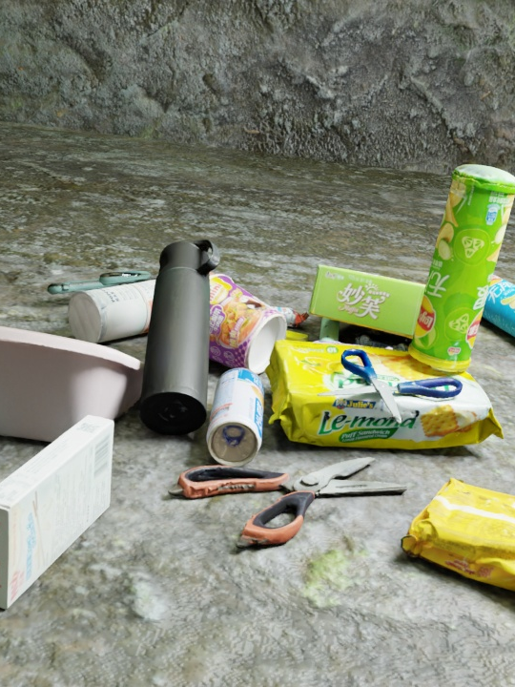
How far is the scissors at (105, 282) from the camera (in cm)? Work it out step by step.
Edges: (47, 289), (150, 272)
True size across the line of sight ≈ 14.5 cm
Apparent size = √((150 − 47)² + (289 − 272)²) = 104 px
Focal length ≈ 880 px
Depth = focal length × true size / apparent size = 880 × 14.5 / 104 = 122.7 cm
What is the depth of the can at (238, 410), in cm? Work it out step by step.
Edges: (240, 367), (231, 465)
True size across the line of sight ≈ 10.0 cm
Apparent size = √((240 − 231)² + (465 − 367)²) = 98 px
Depth = focal length × true size / apparent size = 880 × 10.0 / 98 = 89.8 cm
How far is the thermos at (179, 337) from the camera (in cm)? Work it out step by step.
Edges: (186, 240), (170, 434)
True size across the line of sight ≈ 21.1 cm
Apparent size = √((186 − 170)² + (434 − 240)²) = 195 px
Depth = focal length × true size / apparent size = 880 × 21.1 / 195 = 95.2 cm
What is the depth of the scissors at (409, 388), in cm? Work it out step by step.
Edges: (340, 355), (460, 393)
True size across the line of sight ≈ 12.7 cm
Apparent size = √((460 − 340)² + (393 − 355)²) = 126 px
Depth = focal length × true size / apparent size = 880 × 12.7 / 126 = 88.7 cm
